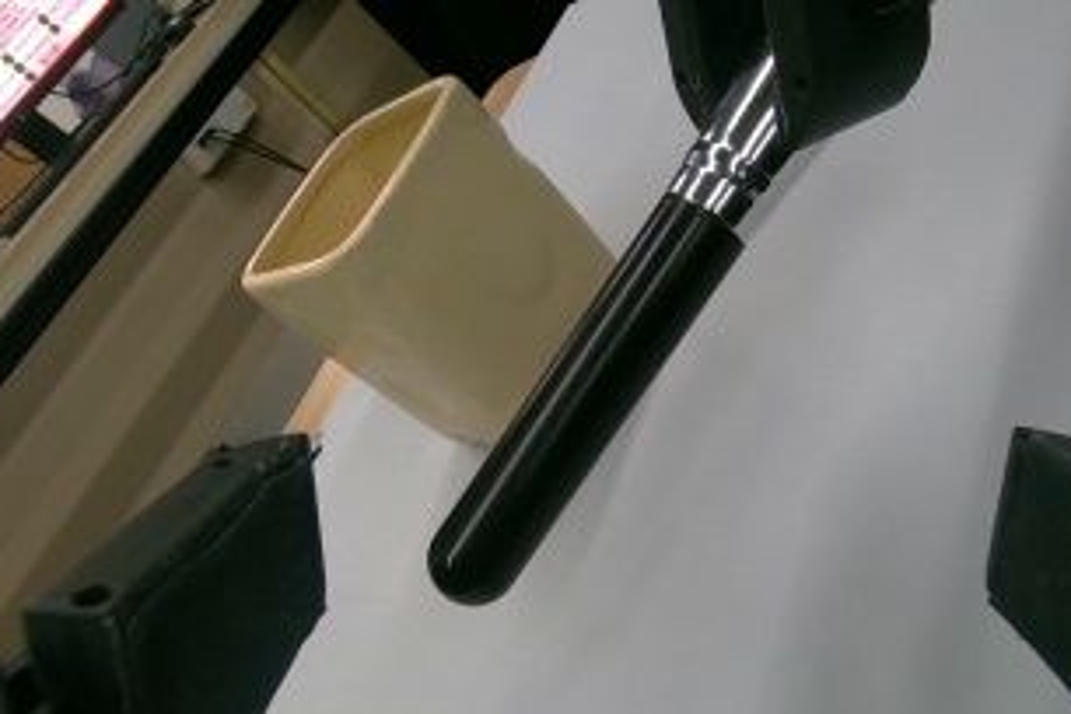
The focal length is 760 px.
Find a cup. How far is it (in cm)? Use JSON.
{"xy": [432, 264], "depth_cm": 22.7}
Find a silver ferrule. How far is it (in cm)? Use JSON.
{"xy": [736, 155], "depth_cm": 12.5}
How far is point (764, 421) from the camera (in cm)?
23.3
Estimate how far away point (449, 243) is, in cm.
23.0
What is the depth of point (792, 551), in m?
0.203
